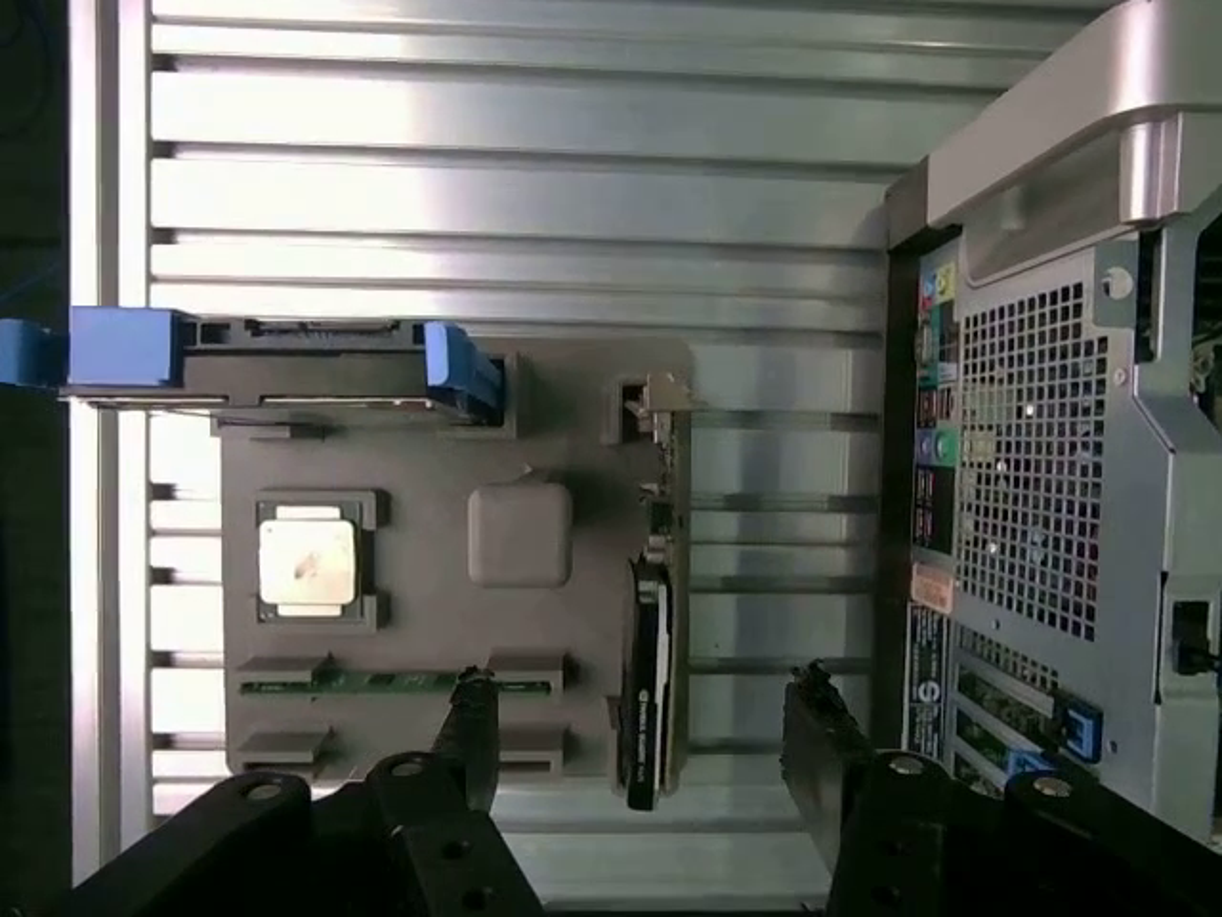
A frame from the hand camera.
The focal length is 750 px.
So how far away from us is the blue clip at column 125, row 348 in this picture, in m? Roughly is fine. 0.19 m.
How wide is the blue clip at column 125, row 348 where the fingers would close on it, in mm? 28 mm.
